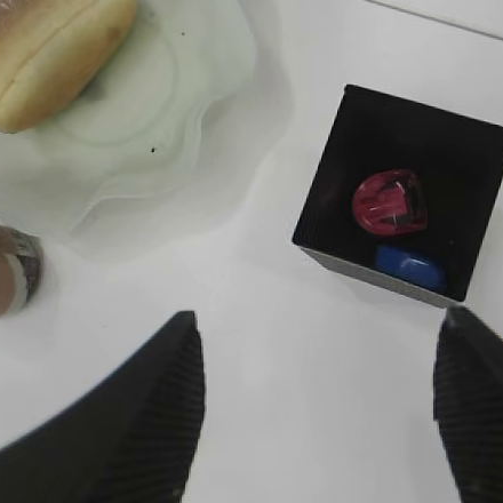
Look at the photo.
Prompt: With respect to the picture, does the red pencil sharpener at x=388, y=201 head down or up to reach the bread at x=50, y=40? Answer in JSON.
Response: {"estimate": "up"}

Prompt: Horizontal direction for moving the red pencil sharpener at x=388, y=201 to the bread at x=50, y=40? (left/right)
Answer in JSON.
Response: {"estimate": "left"}

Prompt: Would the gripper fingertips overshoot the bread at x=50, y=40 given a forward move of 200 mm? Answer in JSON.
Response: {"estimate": false}

